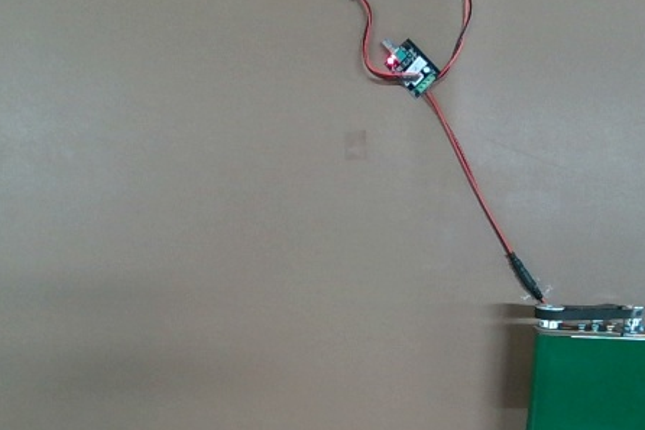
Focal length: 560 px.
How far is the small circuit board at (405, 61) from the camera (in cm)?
56.9
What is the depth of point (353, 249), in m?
0.595
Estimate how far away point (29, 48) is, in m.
0.558
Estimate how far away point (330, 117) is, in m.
0.577
